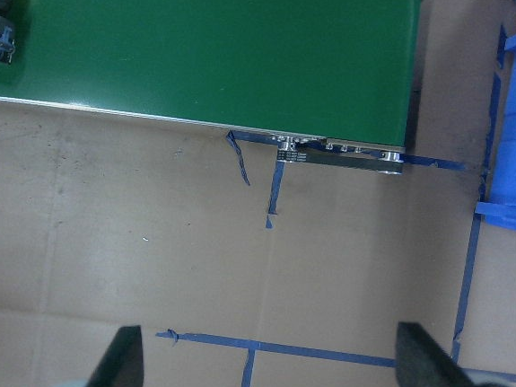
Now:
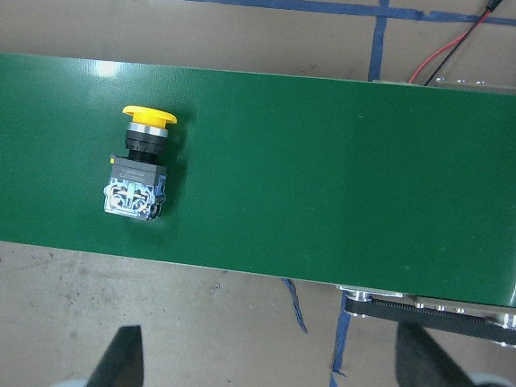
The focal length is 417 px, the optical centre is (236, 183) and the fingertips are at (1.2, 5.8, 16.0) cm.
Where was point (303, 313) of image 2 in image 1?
[247, 171]
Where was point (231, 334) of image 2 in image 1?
[191, 188]
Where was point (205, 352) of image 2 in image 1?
[169, 202]
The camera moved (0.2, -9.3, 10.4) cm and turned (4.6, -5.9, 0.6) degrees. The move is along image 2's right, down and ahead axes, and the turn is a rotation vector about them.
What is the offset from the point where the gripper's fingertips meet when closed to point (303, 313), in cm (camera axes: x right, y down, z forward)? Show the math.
Match in image 1: (247, 171)
Lens distortion: small
With the camera's turn undone = (247, 171) rotated by (-4.6, 5.9, -0.6) degrees = (290, 204)
Disparity in y = 204 - 313 = -109 px
Pixels from centre = 204 - 183 = 21 px
Depth = (focal length · move down - pixels from centre · move ahead) / disparity = (417 · (-9.3) - 21 · 10.4) / (-109) = (-3878.1 - 218.4) / (-109) = -4096.5 / (-109) = 37.6 cm
Right of the camera = (x - centre x) · depth / focal length = (303 - 236) · 37.6 / 417 = 6.0 cm
Down from the camera = (y - centre y) · depth / focal length = (313 - 183) · 37.6 / 417 = 11.7 cm
Offset = (right, down, depth) - fingertips = (6.0, 11.7, 37.6) - (1.2, 5.8, 16.0) = (4.8, 5.9, 21.6) cm
Between the fingers? no
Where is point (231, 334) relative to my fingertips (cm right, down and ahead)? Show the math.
Match in image 1: (191, 188)
Lens distortion: small
With the camera's turn undone = (191, 188) rotated by (-4.6, 5.9, -0.6) degrees = (234, 222)
Disparity in y = 222 - 334 = -112 px
Pixels from centre = 222 - 183 = 39 px
Depth = (focal length · move down - pixels from centre · move ahead) / disparity = (417 · (-9.3) - 39 · 10.4) / (-112) = (-3878.1 - 405.6) / (-112) = -4283.7 / (-112) = 38.2 cm
Right of the camera = (x - centre x) · depth / focal length = (231 - 236) · 38.2 / 417 = -0.5 cm
Down from the camera = (y - centre y) · depth / focal length = (334 - 183) · 38.2 / 417 = 13.8 cm
Offset = (right, down, depth) - fingertips = (-0.5, 13.8, 38.2) - (1.2, 5.8, 16.0) = (-1.7, 8.0, 22.2) cm
Between the fingers? no
